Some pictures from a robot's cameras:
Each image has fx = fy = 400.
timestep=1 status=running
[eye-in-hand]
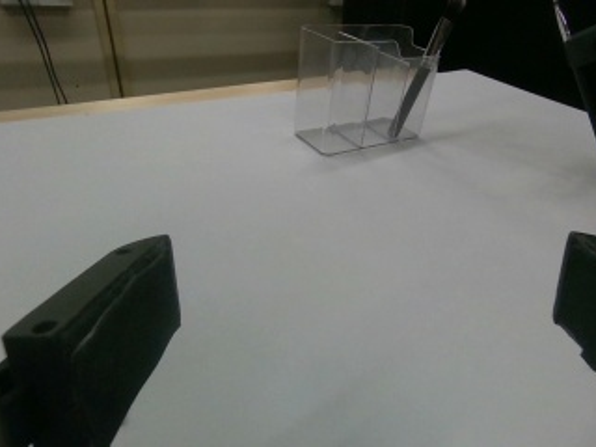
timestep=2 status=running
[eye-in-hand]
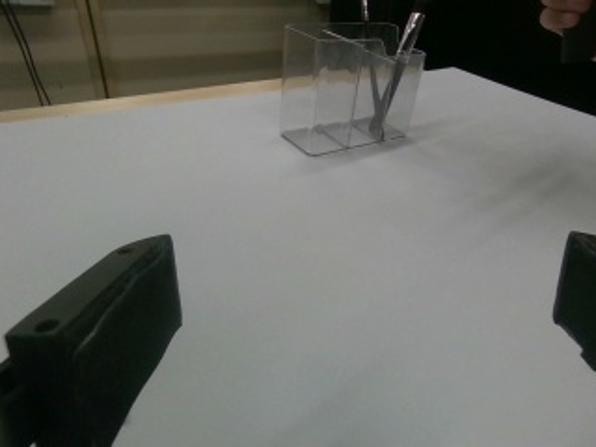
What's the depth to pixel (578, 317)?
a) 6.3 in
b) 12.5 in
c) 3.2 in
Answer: c
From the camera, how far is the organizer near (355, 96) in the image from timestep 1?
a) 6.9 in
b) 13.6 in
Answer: b
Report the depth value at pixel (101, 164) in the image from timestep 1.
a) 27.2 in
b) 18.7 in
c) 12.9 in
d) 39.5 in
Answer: c
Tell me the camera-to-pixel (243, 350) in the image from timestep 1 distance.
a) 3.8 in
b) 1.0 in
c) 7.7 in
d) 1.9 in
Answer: c
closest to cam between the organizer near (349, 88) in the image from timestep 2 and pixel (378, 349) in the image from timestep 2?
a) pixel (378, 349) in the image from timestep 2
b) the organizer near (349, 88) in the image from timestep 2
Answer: a
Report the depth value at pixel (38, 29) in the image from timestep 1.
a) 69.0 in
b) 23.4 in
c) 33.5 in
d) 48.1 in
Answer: d
